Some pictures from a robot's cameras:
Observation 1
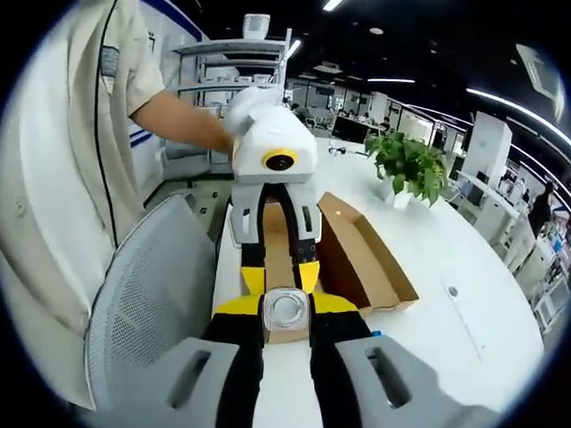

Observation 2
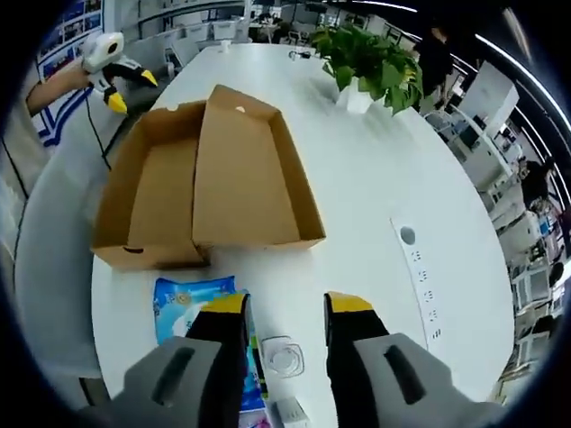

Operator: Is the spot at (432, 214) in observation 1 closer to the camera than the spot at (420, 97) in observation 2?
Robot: no
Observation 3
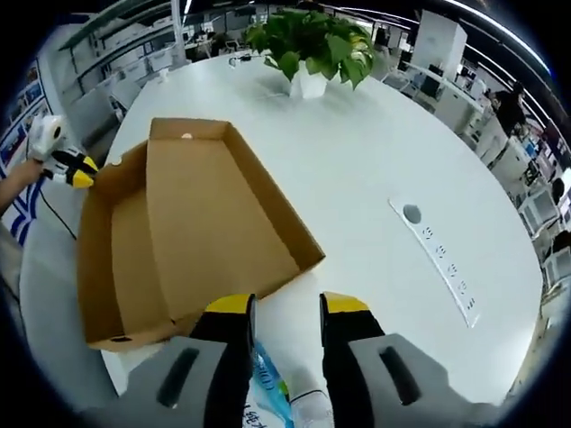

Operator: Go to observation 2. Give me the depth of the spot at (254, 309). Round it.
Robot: 22 cm
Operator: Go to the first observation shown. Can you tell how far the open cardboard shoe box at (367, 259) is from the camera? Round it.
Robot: 40 cm
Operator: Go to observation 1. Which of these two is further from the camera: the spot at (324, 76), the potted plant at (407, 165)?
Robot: the spot at (324, 76)
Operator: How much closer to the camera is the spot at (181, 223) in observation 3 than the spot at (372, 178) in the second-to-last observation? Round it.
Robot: 19 cm
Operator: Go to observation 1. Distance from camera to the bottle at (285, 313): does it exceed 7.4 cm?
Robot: yes
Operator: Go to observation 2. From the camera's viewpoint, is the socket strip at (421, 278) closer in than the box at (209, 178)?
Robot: no
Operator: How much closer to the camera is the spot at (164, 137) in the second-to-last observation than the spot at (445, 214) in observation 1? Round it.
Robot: 37 cm
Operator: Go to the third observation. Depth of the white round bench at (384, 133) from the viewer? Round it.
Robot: 40 cm
